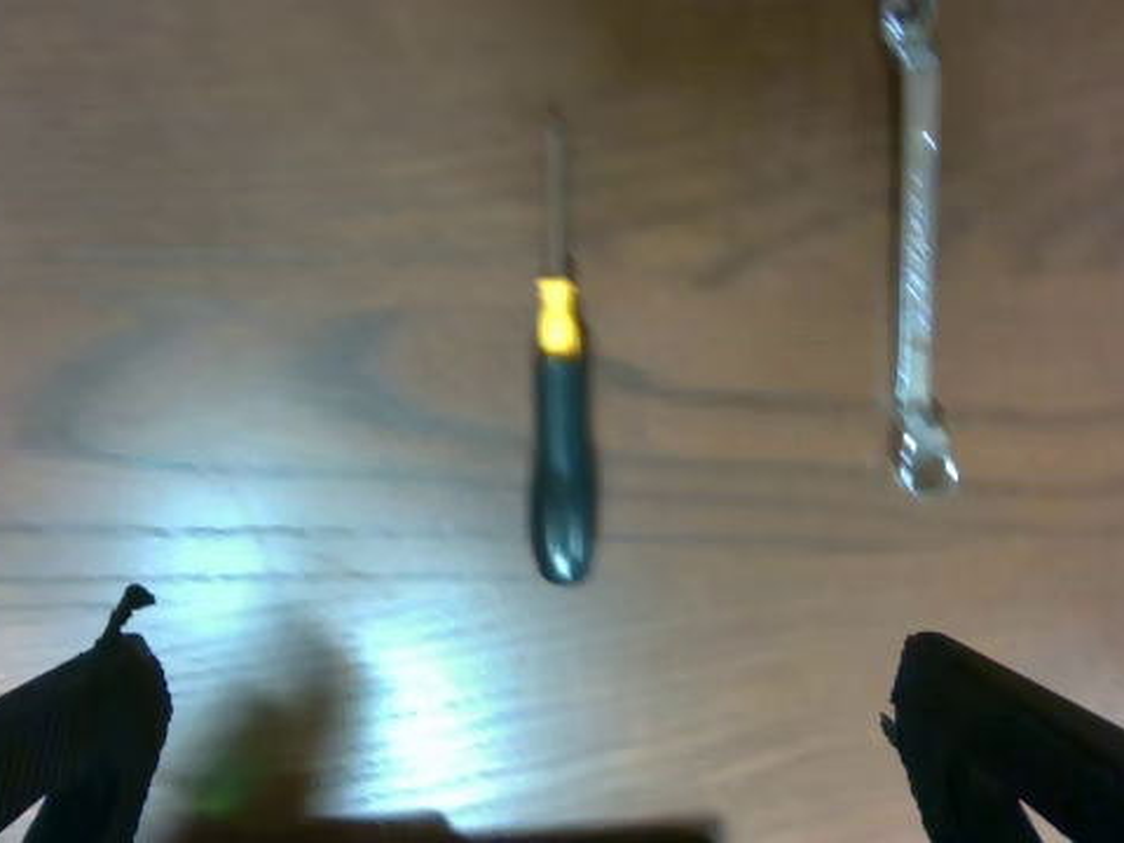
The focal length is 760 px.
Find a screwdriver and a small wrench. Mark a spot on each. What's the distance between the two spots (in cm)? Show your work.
Screwdriver: at (563, 495), depth ≈ 24.5 cm
Small wrench: at (928, 471), depth ≈ 25.5 cm
Offset in the image plane ≈ 12.4 cm
Depth offset = 25.5 - 24.5 = 1.0 cm
Straight-line distance = √(offset in the image plane² + depth offset²) = √(12.4² + 1.0²) = 12.4 cm
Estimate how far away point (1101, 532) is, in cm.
27.6
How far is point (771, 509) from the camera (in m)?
0.267
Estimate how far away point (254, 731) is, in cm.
27.2
